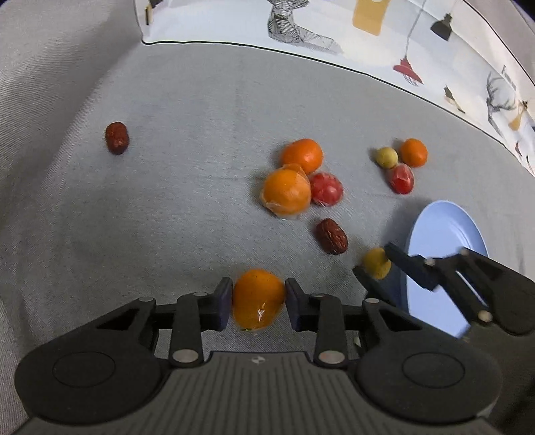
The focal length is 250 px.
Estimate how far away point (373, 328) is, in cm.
7.3
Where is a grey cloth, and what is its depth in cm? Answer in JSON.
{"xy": [99, 230], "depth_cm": 17.5}
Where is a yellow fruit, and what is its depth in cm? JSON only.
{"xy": [376, 263], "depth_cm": 20.5}
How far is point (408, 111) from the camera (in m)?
0.315
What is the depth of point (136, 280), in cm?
17.2
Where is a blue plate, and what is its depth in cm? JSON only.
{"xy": [443, 228], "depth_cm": 25.2}
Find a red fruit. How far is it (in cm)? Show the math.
Pixel: (327, 189)
Edge pixels: (325, 172), (328, 206)
Apparent size = sqrt((328 - 325)**2 + (206 - 172)**2) = 34 px
True size ~ 2.9 cm
Depth = focal length * true size / apparent size = 250 * 2.9 / 34 = 21.3 cm
